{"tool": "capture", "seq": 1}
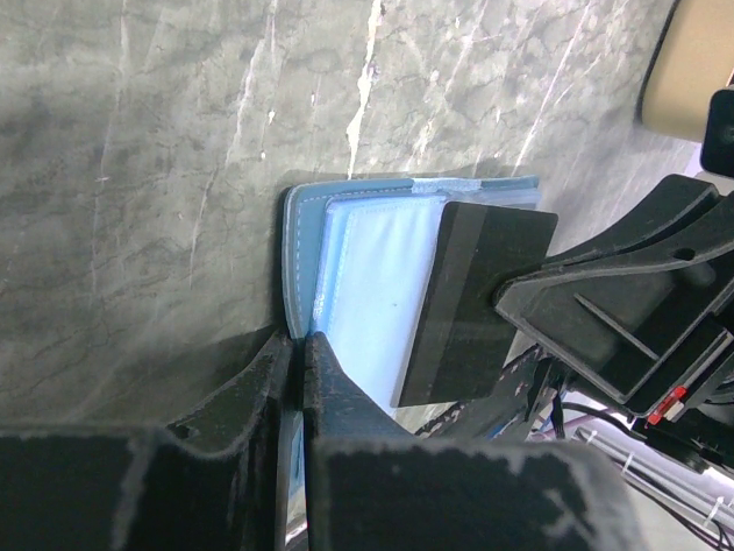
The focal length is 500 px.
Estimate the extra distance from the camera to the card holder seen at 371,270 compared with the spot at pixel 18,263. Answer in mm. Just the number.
77
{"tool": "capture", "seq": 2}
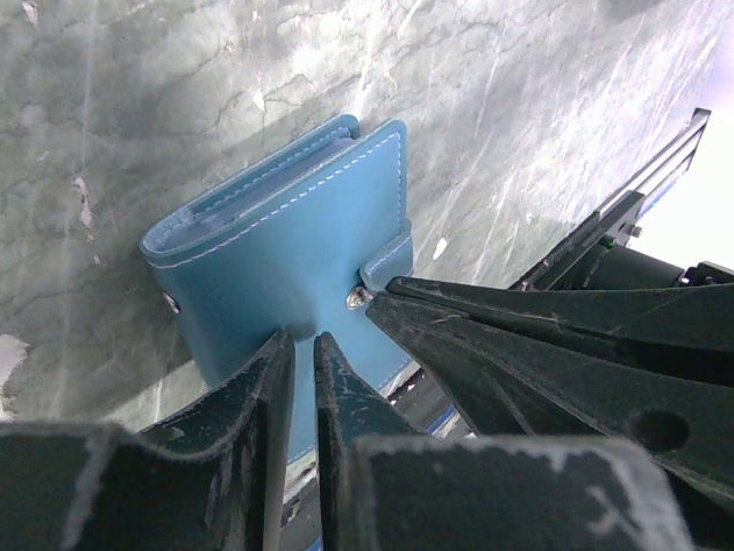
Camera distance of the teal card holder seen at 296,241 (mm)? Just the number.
129
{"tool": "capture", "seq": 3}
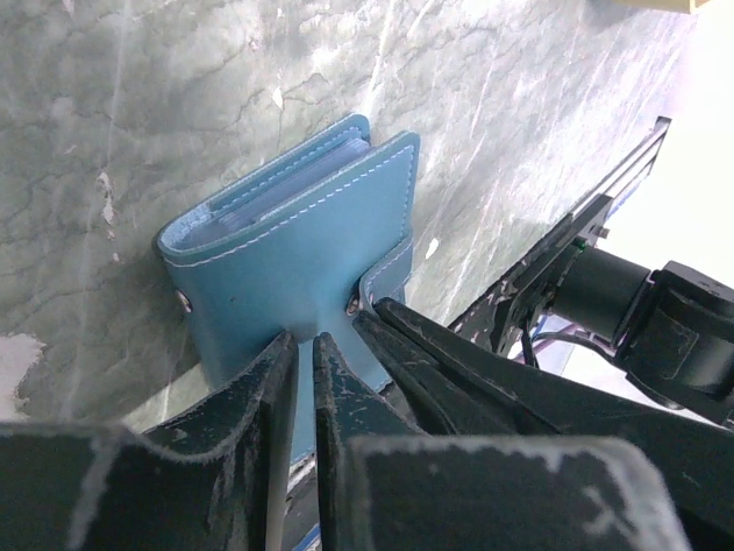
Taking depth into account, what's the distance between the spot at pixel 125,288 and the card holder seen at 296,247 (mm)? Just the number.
42
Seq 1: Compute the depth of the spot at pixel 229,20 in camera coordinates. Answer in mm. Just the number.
99
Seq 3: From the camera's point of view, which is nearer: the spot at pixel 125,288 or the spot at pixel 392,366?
spot at pixel 125,288
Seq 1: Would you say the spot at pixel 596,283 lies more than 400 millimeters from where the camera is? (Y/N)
N
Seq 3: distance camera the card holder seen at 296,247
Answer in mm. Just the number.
127
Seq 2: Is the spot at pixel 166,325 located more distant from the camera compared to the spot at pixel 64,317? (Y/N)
Y
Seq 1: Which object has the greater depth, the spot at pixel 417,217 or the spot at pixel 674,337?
spot at pixel 674,337
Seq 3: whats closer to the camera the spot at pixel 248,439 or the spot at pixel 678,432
spot at pixel 248,439
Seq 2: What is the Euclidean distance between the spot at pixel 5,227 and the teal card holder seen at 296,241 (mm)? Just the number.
64
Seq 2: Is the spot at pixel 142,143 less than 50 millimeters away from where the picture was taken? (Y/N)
N
